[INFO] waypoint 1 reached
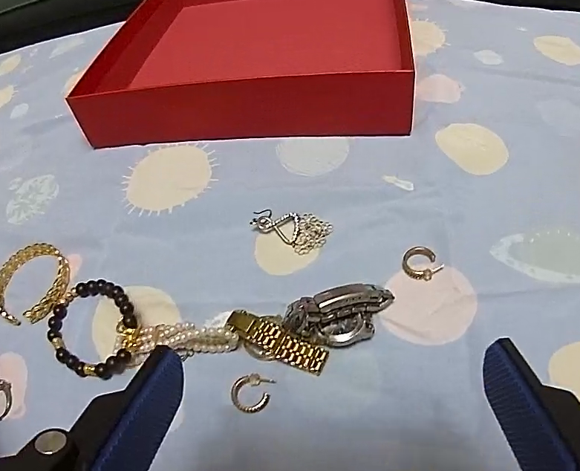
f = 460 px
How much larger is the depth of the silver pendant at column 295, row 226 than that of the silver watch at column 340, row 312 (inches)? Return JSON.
{"result_in": 1.7}
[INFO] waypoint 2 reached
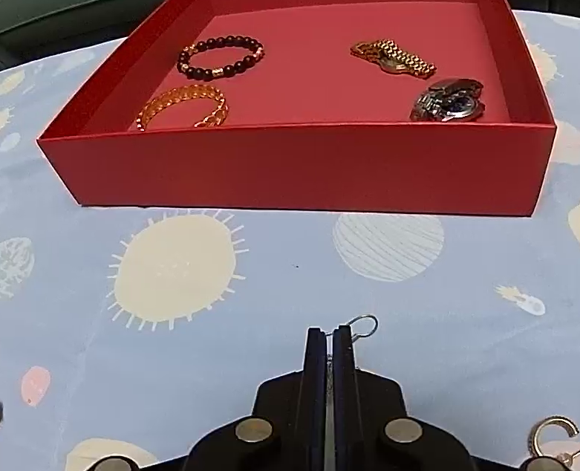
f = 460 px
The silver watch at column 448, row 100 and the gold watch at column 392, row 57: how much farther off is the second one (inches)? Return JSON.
{"result_in": 1.9}
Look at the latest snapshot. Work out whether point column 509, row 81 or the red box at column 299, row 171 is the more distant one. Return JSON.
{"result": "point column 509, row 81"}
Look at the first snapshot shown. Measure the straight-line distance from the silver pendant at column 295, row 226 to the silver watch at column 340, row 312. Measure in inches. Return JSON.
{"result_in": 2.4}
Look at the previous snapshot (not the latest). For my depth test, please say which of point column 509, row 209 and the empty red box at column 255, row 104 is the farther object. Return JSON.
{"result": "empty red box at column 255, row 104"}
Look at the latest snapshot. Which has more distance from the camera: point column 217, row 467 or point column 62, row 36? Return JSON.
{"result": "point column 62, row 36"}
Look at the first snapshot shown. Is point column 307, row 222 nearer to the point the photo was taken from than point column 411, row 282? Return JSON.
{"result": false}
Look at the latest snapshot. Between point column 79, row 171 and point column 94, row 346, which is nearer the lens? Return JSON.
{"result": "point column 94, row 346"}
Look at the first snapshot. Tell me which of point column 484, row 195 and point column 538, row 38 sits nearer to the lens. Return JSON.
{"result": "point column 484, row 195"}
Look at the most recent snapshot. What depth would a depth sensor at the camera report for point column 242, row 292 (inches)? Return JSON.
{"result_in": 7.3}
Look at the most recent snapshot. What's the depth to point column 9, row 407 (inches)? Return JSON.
{"result_in": 6.6}
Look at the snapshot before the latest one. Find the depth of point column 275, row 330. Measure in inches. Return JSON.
{"result_in": 8.0}
